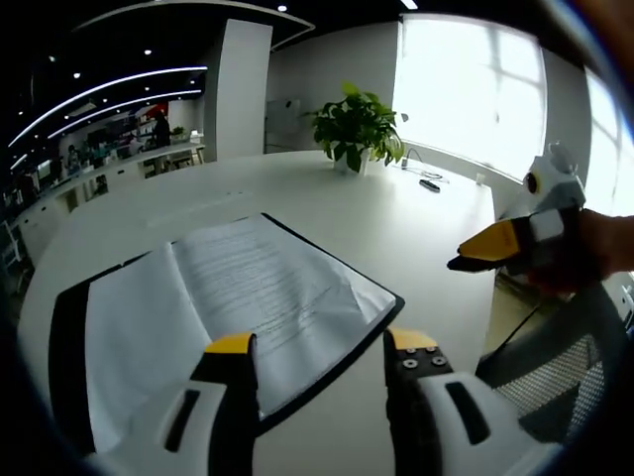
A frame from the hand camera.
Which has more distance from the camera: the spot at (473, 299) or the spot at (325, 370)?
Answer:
The spot at (473, 299).
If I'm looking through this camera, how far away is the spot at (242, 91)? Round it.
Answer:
Approximately 2.1m.
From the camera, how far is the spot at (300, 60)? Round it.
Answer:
Approximately 2.5m.
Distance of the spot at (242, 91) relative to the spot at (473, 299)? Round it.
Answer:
Approximately 3.1m.
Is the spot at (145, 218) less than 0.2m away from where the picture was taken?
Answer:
No.
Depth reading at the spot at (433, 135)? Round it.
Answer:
Approximately 1.8m.
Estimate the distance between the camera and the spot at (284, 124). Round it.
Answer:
Approximately 3.0m.
